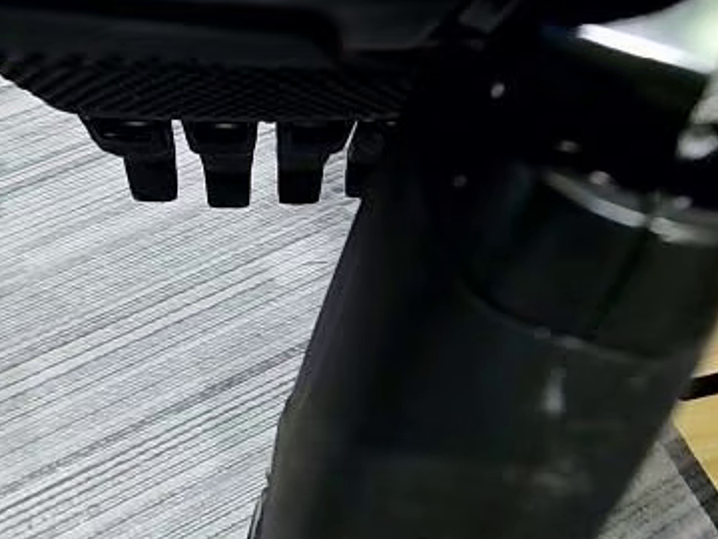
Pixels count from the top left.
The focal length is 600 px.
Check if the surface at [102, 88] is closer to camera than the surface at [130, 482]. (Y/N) Y.
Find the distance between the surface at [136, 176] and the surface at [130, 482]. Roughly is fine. Approximately 0.49 metres.
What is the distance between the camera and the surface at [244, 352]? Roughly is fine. Approximately 0.63 metres.
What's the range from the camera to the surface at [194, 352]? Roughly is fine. Approximately 0.62 metres.
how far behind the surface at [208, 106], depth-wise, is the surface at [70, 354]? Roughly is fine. Approximately 0.52 metres.
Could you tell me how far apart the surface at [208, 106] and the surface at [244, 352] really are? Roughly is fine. Approximately 0.57 metres.
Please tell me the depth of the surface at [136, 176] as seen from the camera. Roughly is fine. Approximately 0.16 metres.
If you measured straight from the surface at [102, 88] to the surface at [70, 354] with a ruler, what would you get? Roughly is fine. Approximately 0.60 metres.
